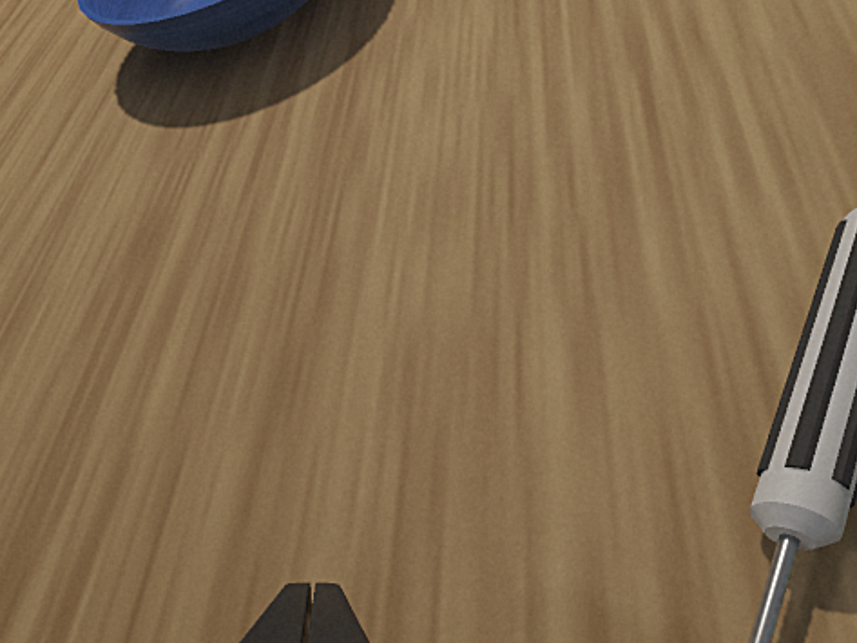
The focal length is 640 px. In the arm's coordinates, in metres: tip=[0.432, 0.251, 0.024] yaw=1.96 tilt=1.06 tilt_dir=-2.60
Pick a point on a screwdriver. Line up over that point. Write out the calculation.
Screwdriver: pixel (827, 413)
Where the gripper would land if lowered straight down: (364, 635)
Error right in the picture ≈ 0.089 m
Error up in the picture ≈ 0.029 m
Picture right, in the arm's axes = (cos(yaw), sin(yaw)) = (cos(1.96), sin(1.96)) = (-0.379, 0.925)
Picture up, in the arm's axes = (-sin(yaw), cos(yaw)) = (-0.925, -0.379)
Move = error right × picture right + error up × picture up = 0.089 × (-0.379, 0.925) + 0.029 × (-0.925, -0.379) = (-0.061, 0.071) m
Target = tip + move = (0.432, 0.251) + (-0.061, 0.071) = (0.371, 0.322) m
Length of the move = √((-0.061)² + 0.071²) = 0.094 m
Lined up before moving (within 0.02 m)? 0.094 ≥ 0.02, so no
